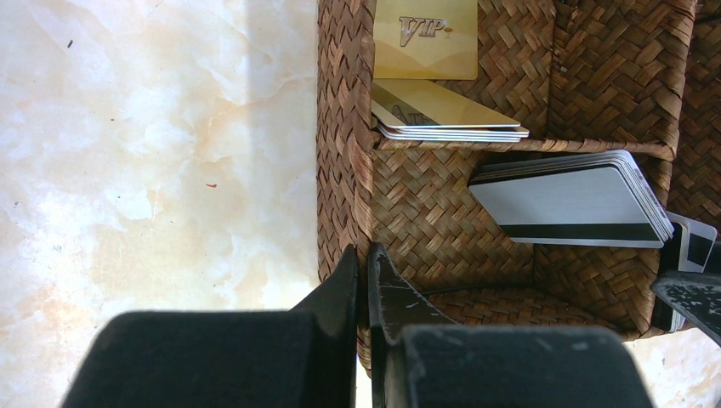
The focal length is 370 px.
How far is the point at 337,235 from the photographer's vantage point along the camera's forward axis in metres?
0.155

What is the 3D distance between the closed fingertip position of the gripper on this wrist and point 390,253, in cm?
7.1

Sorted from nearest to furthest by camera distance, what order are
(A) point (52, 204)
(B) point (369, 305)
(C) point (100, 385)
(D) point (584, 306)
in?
(C) point (100, 385) → (B) point (369, 305) → (A) point (52, 204) → (D) point (584, 306)

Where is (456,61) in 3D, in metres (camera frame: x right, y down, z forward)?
(0.052, -0.083, 0.212)

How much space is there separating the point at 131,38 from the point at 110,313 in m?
0.128

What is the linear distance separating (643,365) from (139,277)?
1.261 ft

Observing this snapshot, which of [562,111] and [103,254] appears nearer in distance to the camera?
[103,254]

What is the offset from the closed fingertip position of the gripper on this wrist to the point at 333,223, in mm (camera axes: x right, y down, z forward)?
(-14, -11, 10)

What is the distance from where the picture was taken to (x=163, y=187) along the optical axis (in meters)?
0.174

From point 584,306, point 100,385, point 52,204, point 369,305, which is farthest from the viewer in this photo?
point 584,306

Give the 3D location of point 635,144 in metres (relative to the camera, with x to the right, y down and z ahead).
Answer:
(0.122, -0.027, 0.165)

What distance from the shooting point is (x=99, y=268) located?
0.171 metres

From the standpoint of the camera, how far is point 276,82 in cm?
18.4

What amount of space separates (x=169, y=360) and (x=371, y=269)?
0.085 m

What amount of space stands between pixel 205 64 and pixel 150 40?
0.024 metres

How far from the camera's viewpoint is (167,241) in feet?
0.585

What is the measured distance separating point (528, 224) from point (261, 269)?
153 mm

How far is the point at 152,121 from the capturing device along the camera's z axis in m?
0.169

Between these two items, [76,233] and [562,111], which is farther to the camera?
[562,111]

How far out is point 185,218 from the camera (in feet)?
0.588

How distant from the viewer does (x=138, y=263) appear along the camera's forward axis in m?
0.175

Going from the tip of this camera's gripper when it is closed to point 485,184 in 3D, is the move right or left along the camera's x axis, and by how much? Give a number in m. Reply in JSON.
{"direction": "right", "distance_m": 0.069}

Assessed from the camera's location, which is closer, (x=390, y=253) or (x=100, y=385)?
(x=100, y=385)

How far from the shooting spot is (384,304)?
0.085 meters

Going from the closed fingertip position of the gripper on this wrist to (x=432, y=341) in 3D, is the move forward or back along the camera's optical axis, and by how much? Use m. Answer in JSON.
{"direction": "back", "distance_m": 0.117}

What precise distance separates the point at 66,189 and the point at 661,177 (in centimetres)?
27.4

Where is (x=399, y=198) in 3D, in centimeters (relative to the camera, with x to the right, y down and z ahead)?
(1.9, -0.3, 21.5)
